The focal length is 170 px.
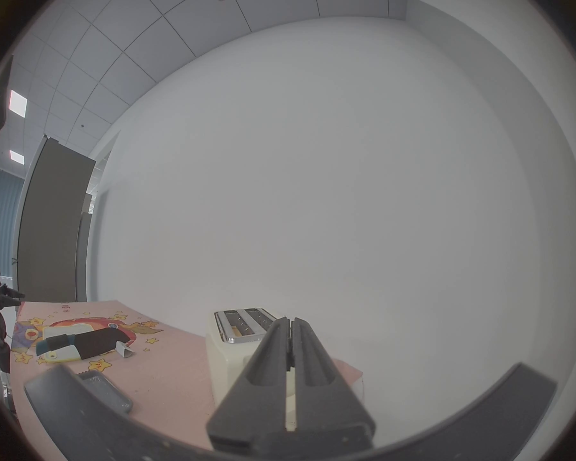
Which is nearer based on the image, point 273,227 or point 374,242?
point 374,242

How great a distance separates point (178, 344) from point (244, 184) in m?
0.550

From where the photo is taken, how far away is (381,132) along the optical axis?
17.13 inches

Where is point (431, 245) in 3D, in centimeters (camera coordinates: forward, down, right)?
(33.6, 3.4, 36.5)

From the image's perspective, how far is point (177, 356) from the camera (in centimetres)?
31.7

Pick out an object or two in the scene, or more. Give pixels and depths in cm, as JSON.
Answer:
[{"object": "toaster", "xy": [238, 351], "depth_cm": 14.7}]

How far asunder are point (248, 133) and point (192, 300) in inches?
24.99

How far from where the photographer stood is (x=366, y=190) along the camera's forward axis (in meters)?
0.418

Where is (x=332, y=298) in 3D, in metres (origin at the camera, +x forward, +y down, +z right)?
(0.386, 0.170, 0.110)

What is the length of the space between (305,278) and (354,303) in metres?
0.138

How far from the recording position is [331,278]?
39.7 cm

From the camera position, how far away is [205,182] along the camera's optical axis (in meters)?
0.578

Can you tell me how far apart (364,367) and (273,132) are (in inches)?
30.34

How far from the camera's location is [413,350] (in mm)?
294

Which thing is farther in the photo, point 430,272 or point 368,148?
point 368,148

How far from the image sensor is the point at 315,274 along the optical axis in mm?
411

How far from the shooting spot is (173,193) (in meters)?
0.622

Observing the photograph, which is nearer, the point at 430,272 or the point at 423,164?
the point at 430,272
